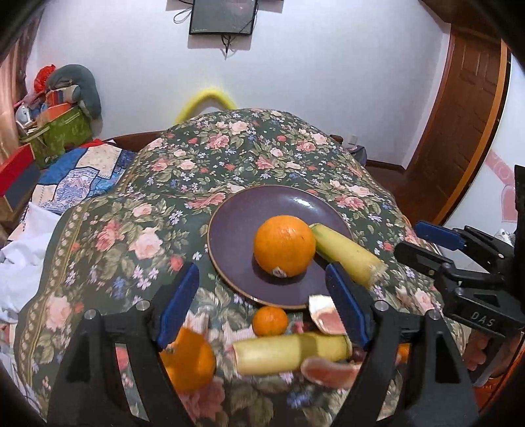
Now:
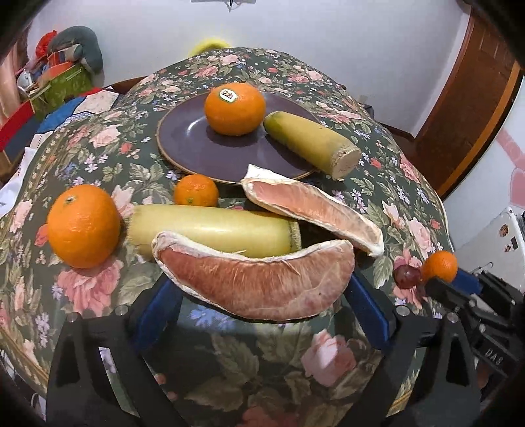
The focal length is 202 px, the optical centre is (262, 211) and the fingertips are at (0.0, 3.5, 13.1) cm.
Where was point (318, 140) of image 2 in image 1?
[359, 265]
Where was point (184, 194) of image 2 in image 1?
[265, 327]
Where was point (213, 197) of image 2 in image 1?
[286, 324]
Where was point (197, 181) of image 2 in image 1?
[273, 315]
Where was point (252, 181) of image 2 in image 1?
[318, 315]
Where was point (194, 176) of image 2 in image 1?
[269, 308]
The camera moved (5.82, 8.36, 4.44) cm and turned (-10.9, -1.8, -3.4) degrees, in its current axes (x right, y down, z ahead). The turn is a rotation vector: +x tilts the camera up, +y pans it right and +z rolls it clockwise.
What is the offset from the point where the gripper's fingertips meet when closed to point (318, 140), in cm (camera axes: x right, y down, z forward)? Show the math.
In image 1: (359, 265)
Lens distortion: too large to triangulate
Depth ≈ 15.6 cm
Right of the camera ≈ 4.6 cm
Down from the camera ≈ -5.9 cm
From the fingertips = (right, down, depth) − fingertips = (4.6, -5.9, 15.6) − (0.0, 3.5, 13.1) = (4.6, -9.4, 2.5) cm
Between the fingers? no
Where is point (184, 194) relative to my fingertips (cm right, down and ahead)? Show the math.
In image 1: (265, 327)
Lens distortion: too large to triangulate
Depth ≈ 13.3 cm
Right of the camera ≈ -5.5 cm
Down from the camera ≈ -1.2 cm
From the fingertips = (right, down, depth) − fingertips = (-5.5, -1.2, 13.3) − (0.0, 3.5, 13.1) = (-5.5, -4.7, 0.2) cm
Between the fingers? no
